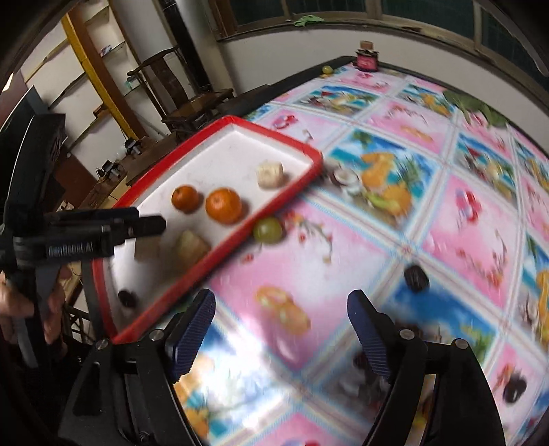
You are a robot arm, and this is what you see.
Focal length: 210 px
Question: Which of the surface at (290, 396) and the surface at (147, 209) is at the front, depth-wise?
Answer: The surface at (290, 396).

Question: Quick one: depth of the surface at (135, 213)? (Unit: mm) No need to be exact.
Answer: 196 mm.

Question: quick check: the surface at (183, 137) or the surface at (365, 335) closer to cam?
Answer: The surface at (365, 335).

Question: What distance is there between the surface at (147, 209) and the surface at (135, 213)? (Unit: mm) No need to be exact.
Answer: 80 mm.

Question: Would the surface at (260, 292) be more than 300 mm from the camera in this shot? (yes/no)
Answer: No.

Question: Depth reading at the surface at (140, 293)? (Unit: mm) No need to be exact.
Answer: 197 mm.

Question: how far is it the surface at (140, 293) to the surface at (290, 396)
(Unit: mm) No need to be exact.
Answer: 191 mm.

